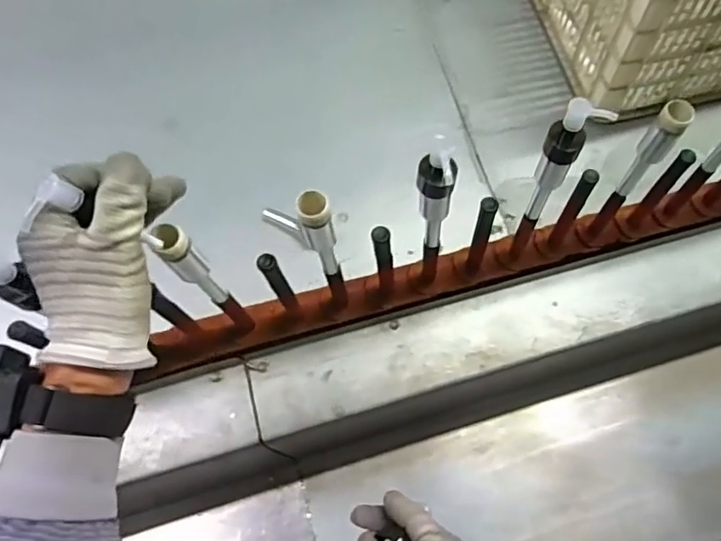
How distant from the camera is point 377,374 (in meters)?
0.601

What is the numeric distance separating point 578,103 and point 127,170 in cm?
30.4

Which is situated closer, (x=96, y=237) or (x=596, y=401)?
(x=96, y=237)

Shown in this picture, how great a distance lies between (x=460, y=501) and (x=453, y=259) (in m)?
0.342

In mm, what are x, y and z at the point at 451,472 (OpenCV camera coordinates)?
(127, 276, 720)

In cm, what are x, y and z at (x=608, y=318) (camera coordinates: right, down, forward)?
(28.6, 5.5, 59.1)

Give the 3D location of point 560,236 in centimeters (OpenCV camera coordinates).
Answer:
(22.9, -3.8, 59.6)

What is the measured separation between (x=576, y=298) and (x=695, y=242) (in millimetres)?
167

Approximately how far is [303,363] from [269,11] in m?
0.456

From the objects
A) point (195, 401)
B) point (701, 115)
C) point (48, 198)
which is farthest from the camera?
point (701, 115)

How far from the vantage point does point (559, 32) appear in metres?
0.746

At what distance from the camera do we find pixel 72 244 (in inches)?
13.87

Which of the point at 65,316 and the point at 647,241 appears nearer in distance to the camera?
the point at 65,316

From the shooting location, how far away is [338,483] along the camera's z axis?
2.345 feet

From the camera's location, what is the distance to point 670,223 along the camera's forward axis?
60.9 centimetres

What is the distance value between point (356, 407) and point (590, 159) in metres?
0.432

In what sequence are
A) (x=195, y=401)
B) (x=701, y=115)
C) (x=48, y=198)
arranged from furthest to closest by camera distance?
(x=701, y=115) → (x=195, y=401) → (x=48, y=198)

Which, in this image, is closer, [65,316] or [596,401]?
[65,316]

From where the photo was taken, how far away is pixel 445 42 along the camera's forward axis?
30.62 inches

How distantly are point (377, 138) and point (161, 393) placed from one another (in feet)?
1.314

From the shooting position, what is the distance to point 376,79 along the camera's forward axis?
0.742m

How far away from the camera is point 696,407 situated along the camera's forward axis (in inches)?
28.09

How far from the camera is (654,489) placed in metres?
0.687
